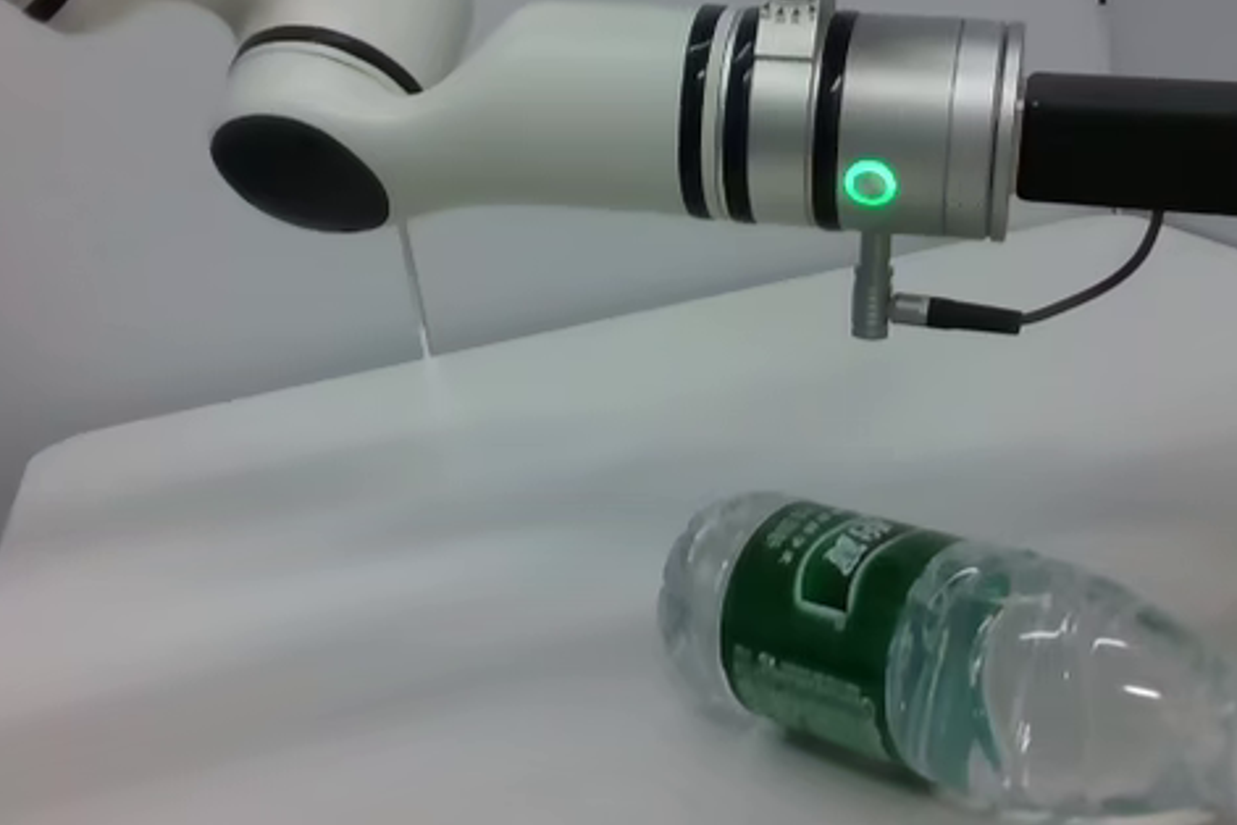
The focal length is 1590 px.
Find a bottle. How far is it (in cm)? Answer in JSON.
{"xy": [973, 673], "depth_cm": 36.6}
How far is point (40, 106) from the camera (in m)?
0.764
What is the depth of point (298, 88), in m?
0.425
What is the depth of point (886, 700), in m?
0.378
